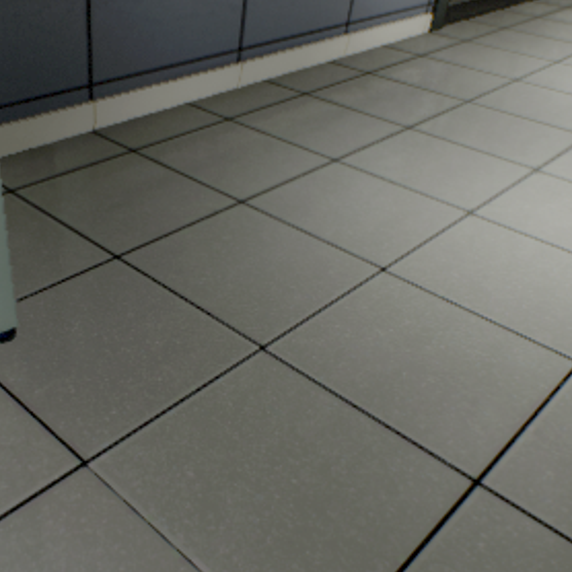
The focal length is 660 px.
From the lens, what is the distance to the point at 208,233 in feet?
6.13

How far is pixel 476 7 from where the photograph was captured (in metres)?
4.77

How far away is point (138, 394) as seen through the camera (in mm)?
1287

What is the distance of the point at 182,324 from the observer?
150 cm

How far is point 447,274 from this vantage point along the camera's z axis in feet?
6.09

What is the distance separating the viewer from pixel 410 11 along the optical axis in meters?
3.94

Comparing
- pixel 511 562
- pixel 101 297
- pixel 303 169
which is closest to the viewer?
pixel 511 562

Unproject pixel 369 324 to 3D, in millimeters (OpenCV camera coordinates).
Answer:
(181, 96, 1614)

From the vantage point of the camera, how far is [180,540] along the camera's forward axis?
3.36ft

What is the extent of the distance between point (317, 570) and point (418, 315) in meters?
0.78

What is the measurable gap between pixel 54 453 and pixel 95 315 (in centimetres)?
43

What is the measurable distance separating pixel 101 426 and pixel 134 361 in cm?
20

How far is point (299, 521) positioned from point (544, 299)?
1.01m

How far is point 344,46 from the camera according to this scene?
3.52 m

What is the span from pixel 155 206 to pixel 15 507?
112 centimetres

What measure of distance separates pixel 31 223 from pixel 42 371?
64 centimetres

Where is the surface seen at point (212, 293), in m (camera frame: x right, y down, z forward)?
(-0.19, 0.02, 1.62)

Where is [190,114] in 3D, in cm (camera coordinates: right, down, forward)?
(-40, -67, 264)

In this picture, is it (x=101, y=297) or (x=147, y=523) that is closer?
(x=147, y=523)

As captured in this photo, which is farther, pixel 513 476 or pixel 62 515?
pixel 513 476

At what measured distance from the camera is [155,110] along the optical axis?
2.61m

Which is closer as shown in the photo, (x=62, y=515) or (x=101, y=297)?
(x=62, y=515)

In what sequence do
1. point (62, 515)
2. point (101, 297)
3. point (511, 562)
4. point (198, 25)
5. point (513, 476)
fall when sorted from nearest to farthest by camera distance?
point (62, 515)
point (511, 562)
point (513, 476)
point (101, 297)
point (198, 25)
